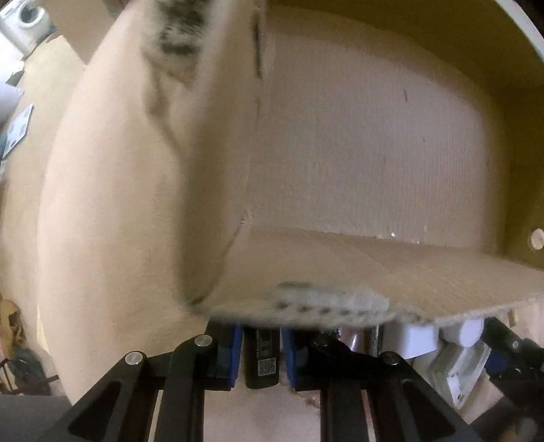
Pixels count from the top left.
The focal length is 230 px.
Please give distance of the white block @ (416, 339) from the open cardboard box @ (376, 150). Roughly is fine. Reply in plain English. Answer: The open cardboard box @ (376, 150) lies at a distance from the white block @ (416, 339) of about 5 inches.
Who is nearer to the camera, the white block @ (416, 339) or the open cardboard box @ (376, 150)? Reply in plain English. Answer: Of the white block @ (416, 339) and the open cardboard box @ (376, 150), the one in front from the camera's view is the white block.
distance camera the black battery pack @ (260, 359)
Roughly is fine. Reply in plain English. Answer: From where the picture was taken, the black battery pack @ (260, 359) is about 4 inches away.
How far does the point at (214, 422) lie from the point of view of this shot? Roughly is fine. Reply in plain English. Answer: Looking through the camera, the point at (214, 422) is about 4 inches away.
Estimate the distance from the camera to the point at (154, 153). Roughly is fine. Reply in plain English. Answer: The point at (154, 153) has a depth from the camera of 5 inches.
